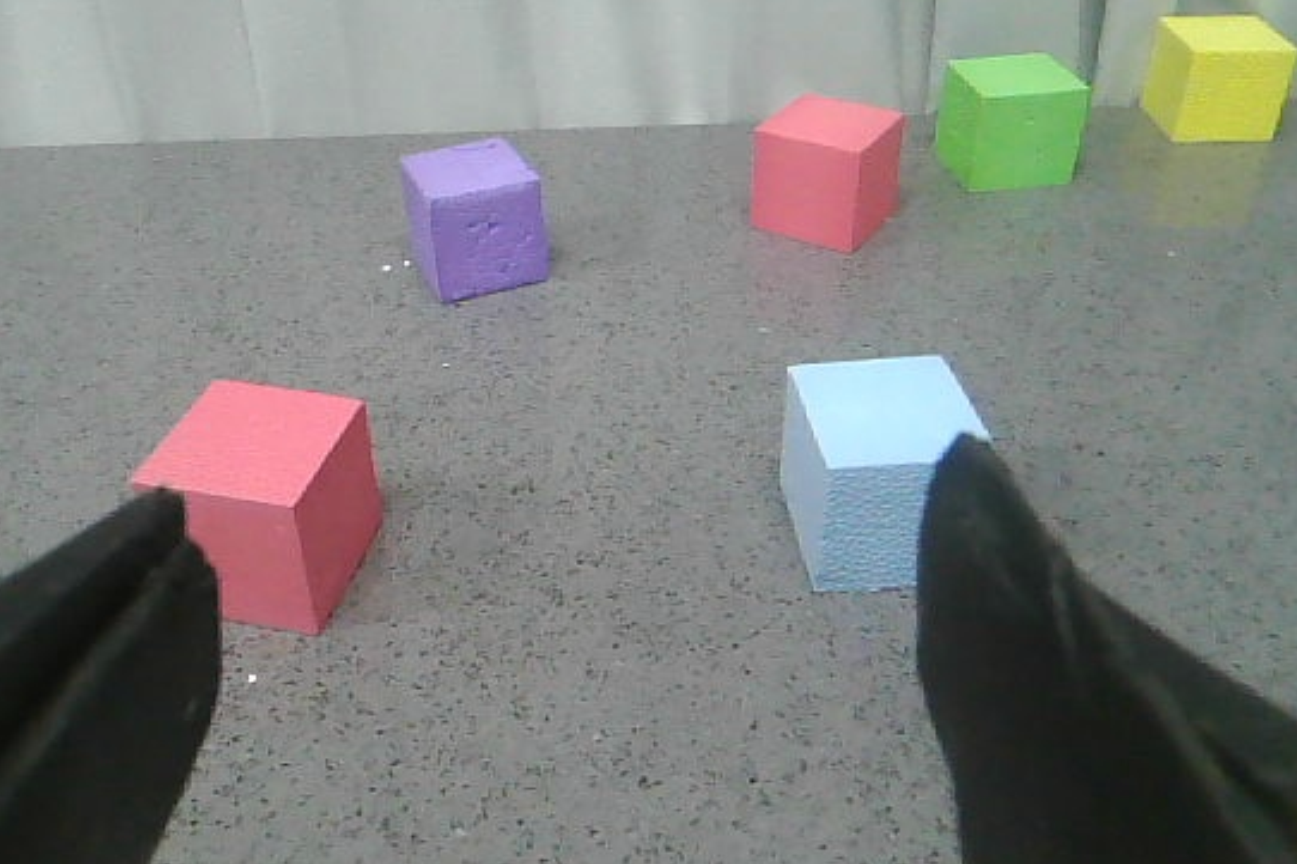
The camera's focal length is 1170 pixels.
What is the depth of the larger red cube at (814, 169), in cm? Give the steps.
Real size ≈ 8.2 cm
Endpoints: (754, 158), (898, 186)
Size in pixels = √((898 - 754)² + (186 - 158)²) = 147 px
Distance = focal length · real size / size in pixels = 1170 · 8.2 / 147 = 65.3 cm
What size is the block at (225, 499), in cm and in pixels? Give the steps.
Real size ≈ 9.5 cm
Endpoints: (131, 485), (379, 523)
Size in pixels = √((379 - 131)² + (523 - 485)²) = 251 px
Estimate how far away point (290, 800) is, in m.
0.36
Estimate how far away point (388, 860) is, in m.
0.34
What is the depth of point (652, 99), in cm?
77.8
